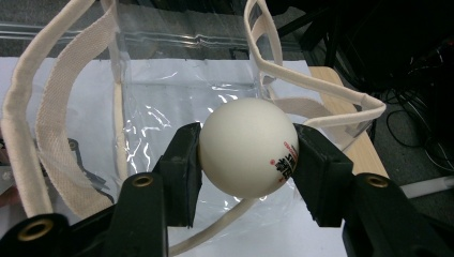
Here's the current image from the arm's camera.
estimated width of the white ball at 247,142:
3.6 centimeters
